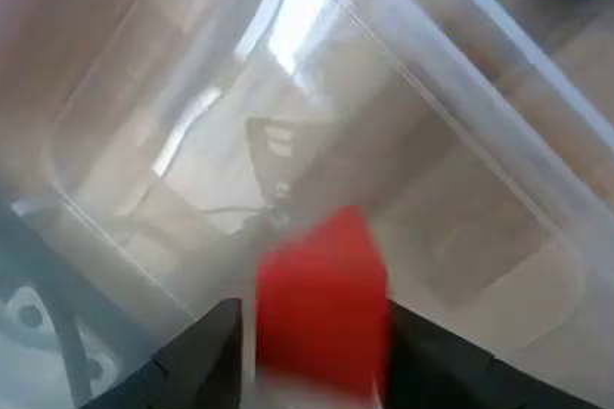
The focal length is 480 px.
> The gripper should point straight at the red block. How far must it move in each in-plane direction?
Right by 0.1 inches, up by 0.5 inches
